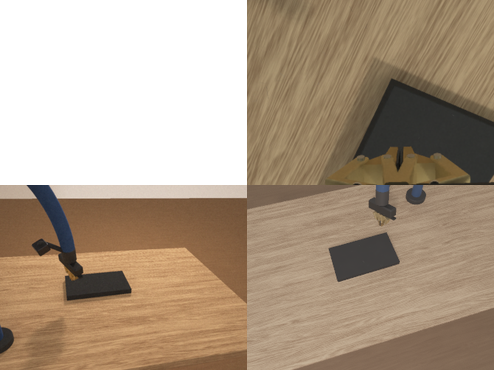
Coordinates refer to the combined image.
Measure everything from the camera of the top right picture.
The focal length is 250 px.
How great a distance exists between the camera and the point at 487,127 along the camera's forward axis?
0.762 ft

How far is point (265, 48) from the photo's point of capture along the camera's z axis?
223 mm

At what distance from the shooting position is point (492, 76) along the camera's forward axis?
23.7 cm

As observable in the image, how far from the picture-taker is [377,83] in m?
0.24

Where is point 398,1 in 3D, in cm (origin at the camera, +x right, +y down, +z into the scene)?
(2.4, -7.4, 21.3)

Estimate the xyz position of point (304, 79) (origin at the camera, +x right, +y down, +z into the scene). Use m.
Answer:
(-0.056, -0.010, 0.233)

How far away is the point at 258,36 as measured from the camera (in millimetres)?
220

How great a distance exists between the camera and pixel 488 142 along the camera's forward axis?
23.8cm

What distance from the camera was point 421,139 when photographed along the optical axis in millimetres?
233

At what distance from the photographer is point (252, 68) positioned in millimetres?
228

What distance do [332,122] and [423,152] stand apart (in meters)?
0.09

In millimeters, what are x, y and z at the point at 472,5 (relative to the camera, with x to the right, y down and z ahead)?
(89, -76, 215)

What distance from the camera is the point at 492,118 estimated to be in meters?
0.25
